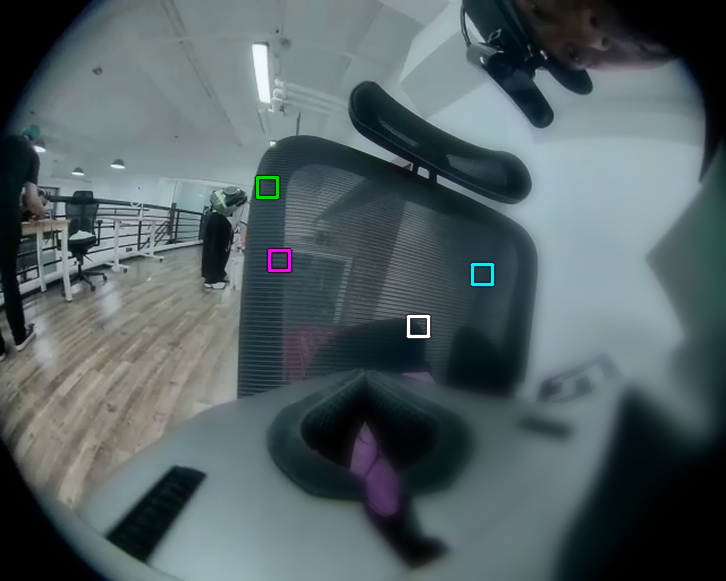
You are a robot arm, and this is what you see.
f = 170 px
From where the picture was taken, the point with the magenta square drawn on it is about 15.9 cm away.
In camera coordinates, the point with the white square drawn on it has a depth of 20.0 cm.
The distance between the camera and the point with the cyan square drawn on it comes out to 24.9 cm.
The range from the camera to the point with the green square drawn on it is 16.1 cm.
